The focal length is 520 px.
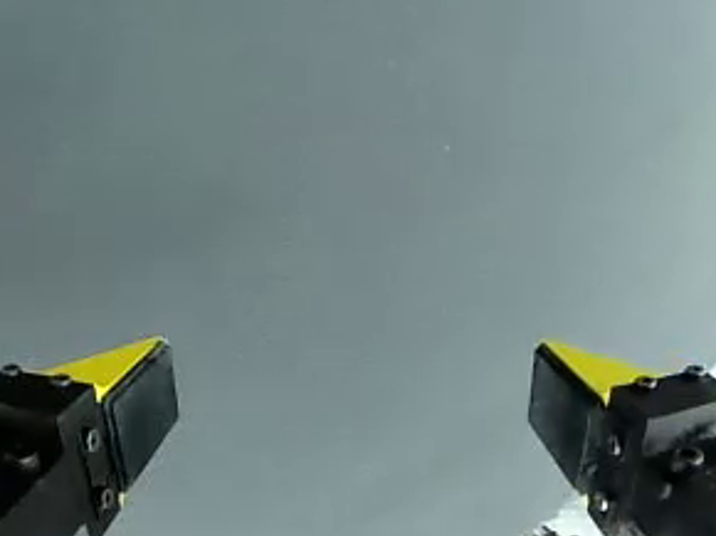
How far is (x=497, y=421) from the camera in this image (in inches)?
14.79

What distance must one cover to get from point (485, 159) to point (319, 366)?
154 millimetres

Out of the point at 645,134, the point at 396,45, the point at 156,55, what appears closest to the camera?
the point at 156,55

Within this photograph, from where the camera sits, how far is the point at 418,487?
0.371 m

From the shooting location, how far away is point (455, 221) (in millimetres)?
302

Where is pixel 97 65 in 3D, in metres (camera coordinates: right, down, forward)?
(-0.121, -0.089, 0.206)

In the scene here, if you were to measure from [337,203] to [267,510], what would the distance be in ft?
0.707

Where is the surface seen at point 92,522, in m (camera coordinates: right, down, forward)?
(-0.044, 0.045, 0.073)

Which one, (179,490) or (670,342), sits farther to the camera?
(670,342)

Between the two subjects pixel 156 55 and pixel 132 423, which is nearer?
pixel 132 423

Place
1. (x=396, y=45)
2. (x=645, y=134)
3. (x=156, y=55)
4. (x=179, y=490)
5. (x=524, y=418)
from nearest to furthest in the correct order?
(x=156, y=55), (x=396, y=45), (x=179, y=490), (x=645, y=134), (x=524, y=418)

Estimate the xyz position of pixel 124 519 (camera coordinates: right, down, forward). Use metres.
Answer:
(-0.150, 0.174, 0.295)

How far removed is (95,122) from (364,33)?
0.463 ft

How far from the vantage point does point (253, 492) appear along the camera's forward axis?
1.048ft

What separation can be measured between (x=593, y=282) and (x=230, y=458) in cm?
28.0

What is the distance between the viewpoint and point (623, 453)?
2.94 inches

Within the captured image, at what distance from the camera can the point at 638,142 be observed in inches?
13.45

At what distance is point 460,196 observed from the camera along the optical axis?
0.298 m

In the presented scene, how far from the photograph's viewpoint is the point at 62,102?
20.6cm

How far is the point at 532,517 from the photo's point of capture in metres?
0.452

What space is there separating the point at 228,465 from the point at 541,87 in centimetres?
30.4

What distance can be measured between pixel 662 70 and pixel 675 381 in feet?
1.146

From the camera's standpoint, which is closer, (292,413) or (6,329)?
(6,329)
